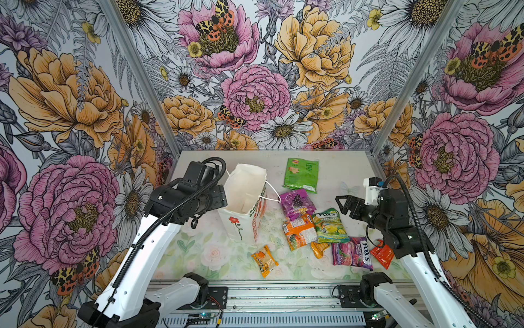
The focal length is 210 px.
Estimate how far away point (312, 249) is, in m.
0.86
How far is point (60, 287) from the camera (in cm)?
56.0
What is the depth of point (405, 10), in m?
0.76
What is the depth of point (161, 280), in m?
0.80
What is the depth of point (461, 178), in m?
0.73
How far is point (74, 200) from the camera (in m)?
0.60
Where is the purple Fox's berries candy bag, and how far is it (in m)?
(356, 252), 0.830 m
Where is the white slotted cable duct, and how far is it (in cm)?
(347, 320), 71.9 cm
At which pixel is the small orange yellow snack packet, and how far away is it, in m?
(263, 258), 0.826 m
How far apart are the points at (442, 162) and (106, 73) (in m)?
1.27
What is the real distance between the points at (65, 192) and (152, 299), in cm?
39.1
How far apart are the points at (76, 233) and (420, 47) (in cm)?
139.3
